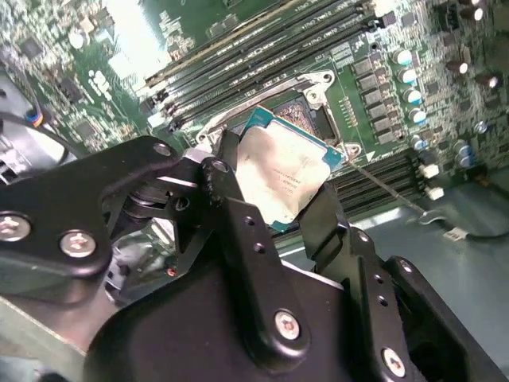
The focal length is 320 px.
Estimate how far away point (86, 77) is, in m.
0.21
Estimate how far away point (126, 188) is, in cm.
8.7
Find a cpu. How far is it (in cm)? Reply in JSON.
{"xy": [286, 164], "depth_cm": 14.4}
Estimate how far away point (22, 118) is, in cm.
21.4
